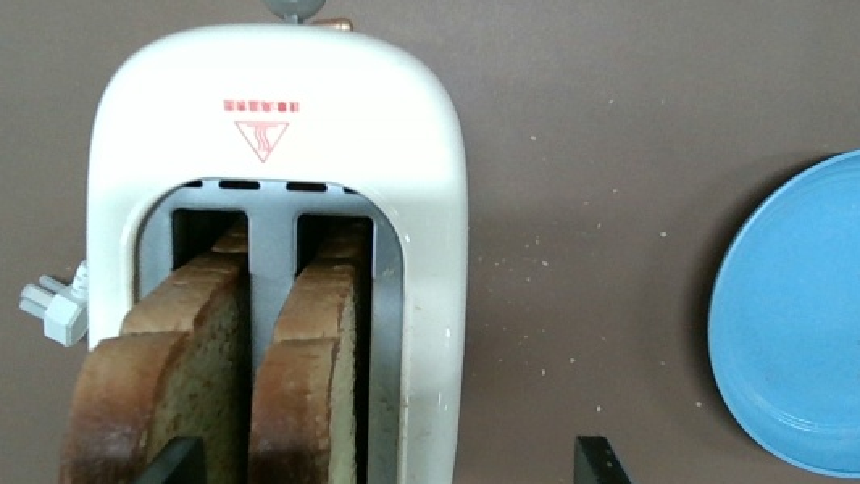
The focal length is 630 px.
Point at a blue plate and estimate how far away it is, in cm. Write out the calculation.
Position in the image: (825, 312)
Edges: (826, 162), (826, 473)
Apparent size = 473 − 162 = 311 px
Physical size ≈ 19.0 cm
Depth = focal length × physical size / apparent size = 630 × 19.0 / 311 = 38.5 cm
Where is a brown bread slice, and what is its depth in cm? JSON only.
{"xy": [165, 379], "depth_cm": 15.3}
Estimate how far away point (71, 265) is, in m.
0.367
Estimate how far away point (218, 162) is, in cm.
20.1
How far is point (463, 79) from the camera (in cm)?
35.8
